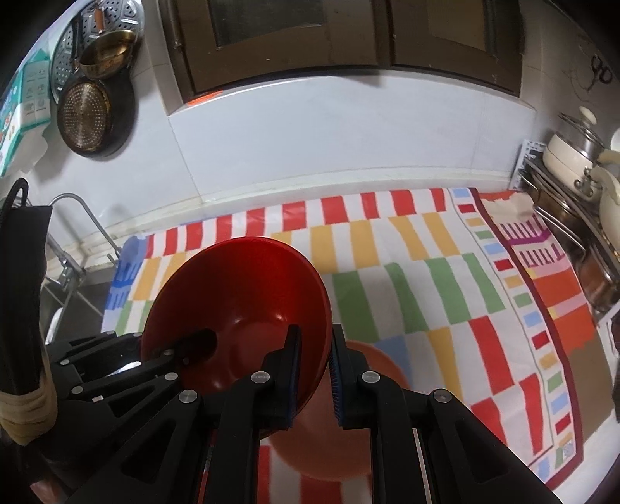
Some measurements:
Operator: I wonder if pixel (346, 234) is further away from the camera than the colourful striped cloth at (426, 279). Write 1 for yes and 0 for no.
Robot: 1
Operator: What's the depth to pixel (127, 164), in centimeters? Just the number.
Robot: 33.5
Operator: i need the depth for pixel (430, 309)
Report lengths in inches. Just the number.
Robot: 10.9
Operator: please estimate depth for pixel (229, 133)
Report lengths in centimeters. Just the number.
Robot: 33.7
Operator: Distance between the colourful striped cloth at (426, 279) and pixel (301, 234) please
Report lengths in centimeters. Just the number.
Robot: 21.0
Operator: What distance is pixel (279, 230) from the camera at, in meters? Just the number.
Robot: 0.405
